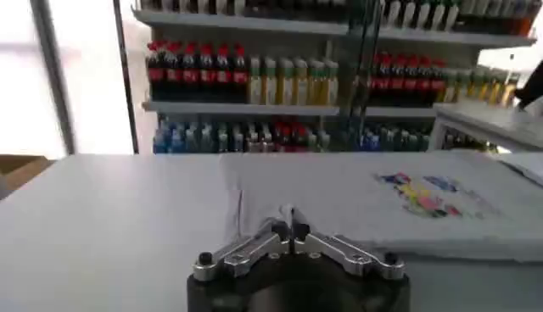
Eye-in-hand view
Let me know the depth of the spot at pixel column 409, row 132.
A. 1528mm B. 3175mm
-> A. 1528mm
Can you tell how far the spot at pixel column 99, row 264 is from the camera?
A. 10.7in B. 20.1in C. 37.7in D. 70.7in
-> A. 10.7in
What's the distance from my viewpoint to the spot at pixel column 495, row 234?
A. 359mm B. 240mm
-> A. 359mm
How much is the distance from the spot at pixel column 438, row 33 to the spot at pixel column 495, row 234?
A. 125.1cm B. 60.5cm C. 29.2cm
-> A. 125.1cm
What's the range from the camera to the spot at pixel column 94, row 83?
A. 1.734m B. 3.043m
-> A. 1.734m
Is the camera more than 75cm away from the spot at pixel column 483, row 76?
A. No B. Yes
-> B. Yes
